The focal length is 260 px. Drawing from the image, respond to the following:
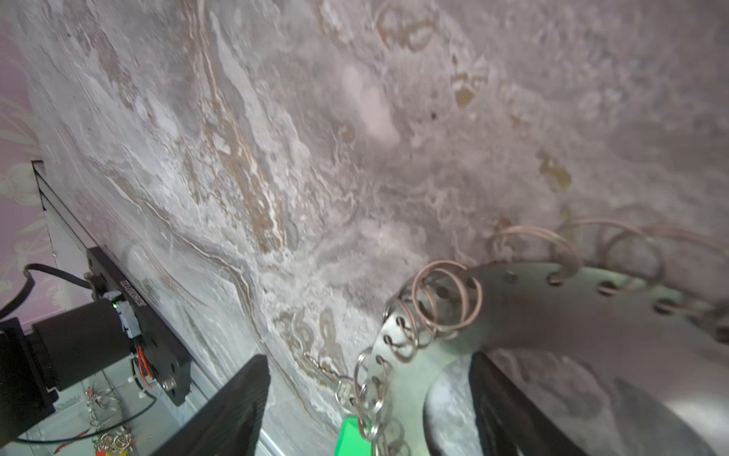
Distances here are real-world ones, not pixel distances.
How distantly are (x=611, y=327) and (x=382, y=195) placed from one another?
79mm

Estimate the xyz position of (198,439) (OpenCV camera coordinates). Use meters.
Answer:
(-0.041, 0.050, 0.063)

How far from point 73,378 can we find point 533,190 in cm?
36.8

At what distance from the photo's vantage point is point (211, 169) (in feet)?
0.505

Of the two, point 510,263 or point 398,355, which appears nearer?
point 510,263

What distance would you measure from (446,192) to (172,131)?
0.177 meters

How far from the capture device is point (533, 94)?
0.071 meters

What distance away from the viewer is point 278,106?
4.61 inches

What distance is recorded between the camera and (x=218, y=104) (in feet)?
0.452

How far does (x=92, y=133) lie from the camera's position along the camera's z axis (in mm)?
233

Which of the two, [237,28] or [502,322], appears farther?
[237,28]

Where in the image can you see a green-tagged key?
(352, 434)

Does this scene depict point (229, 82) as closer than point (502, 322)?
No

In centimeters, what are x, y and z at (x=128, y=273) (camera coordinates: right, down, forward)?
(-24.9, 5.0, 26.8)

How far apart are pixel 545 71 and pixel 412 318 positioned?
0.278 ft

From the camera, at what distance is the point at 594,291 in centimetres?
7.3

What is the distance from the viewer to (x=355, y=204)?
0.354 ft

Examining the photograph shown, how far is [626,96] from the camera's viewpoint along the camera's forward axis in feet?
0.203
